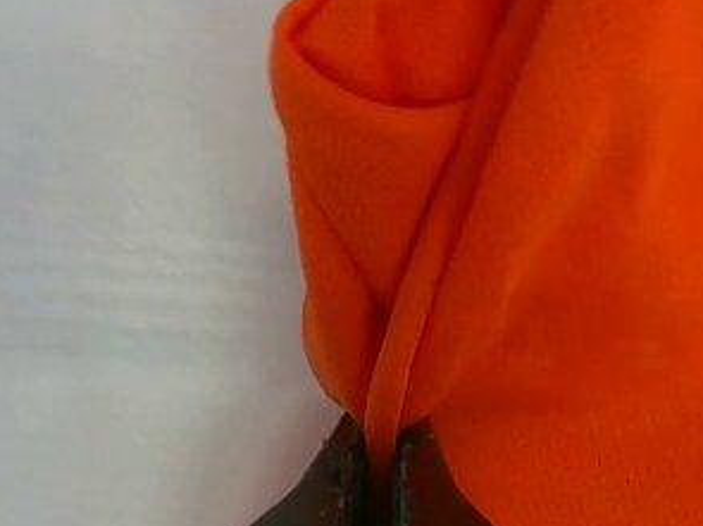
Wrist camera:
depth from camera for point (646,127)
[centimeters] Leave out the unit. -> 14.8
closest to cam between point (86,443) and point (363,120)? -> point (363,120)
Is point (82,10) in excess of 30 cm from the lens? -> no
What's the camera depth reading for point (380,322), in centimeters? Leave out the unit. -> 15.4
If I drew a straight line from point (551,348) to point (86,443), how long would it be, in centimeters? Leave out the unit. -> 8.9
For the log: distance between point (573,436) and point (646,127), in centimeters? Leave out the unit. -> 5.7
camera to point (573,436) distance pls
[centimeters] Leave out the unit. -> 16.6
